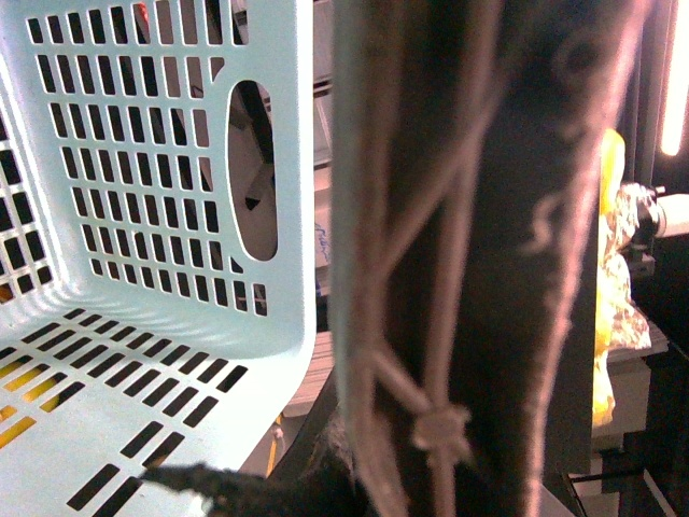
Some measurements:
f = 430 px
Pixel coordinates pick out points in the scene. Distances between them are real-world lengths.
the spot at x=22, y=292 to the spot at x=113, y=229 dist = 3.2 inches
the spot at x=103, y=190 range from camera = 11.2 inches
the spot at x=113, y=229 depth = 11.6 inches
more distant: the spot at x=272, y=390 or the spot at x=103, y=317 = the spot at x=103, y=317
the spot at x=272, y=390 to the spot at x=99, y=411 straight line = 3.8 inches
the spot at x=112, y=350 observed depth = 10.8 inches
distance camera to the spot at x=99, y=411 = 9.4 inches
